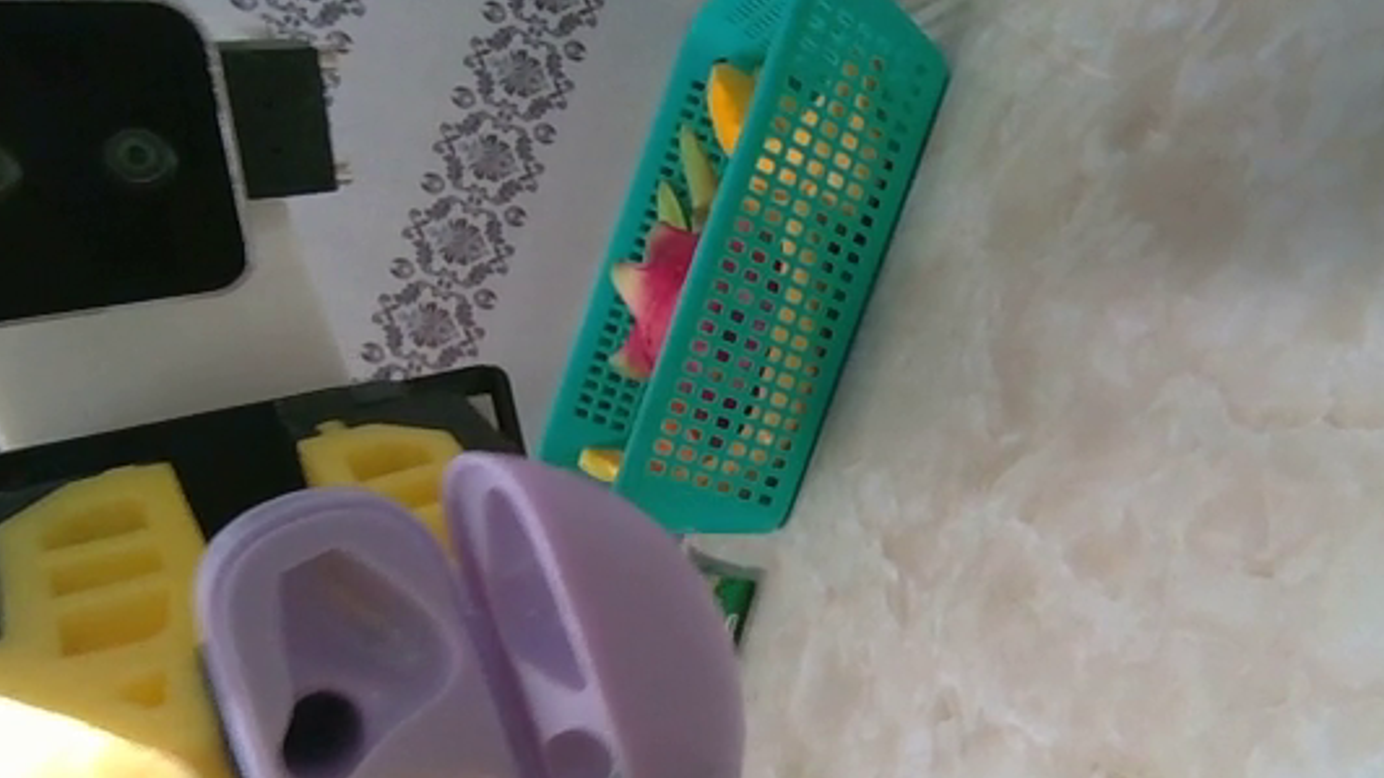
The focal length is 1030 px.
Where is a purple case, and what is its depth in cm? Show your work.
Pixel: (420, 706)
Edge pixels: (207, 642), (743, 730)
Apparent size = sqrt((743 - 207)^2 + (730 - 642)^2) = 543 px
True size ≈ 4.7 cm
Depth = focal length * true size / apparent size = 1030 * 4.7 / 543 = 8.9 cm
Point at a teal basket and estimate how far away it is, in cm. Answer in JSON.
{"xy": [716, 433], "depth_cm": 52.6}
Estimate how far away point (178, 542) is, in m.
0.12
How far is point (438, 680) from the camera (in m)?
0.09
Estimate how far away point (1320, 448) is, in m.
0.27
